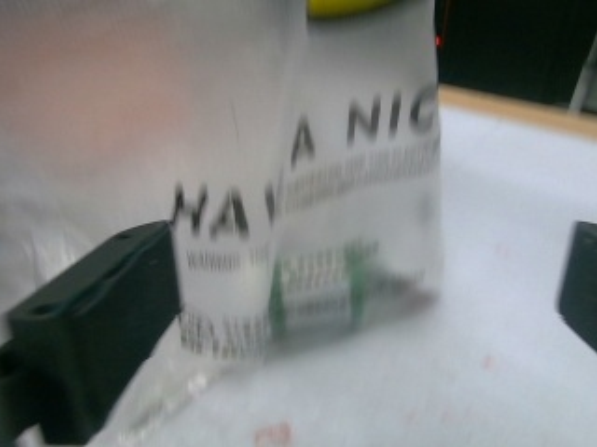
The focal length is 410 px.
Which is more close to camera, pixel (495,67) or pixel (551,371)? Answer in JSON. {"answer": "pixel (551,371)"}
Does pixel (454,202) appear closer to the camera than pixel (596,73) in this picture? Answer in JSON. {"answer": true}
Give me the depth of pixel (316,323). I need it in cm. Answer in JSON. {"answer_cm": 20.2}
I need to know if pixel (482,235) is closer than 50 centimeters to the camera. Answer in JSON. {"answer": true}
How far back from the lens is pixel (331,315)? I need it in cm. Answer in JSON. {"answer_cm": 20.2}
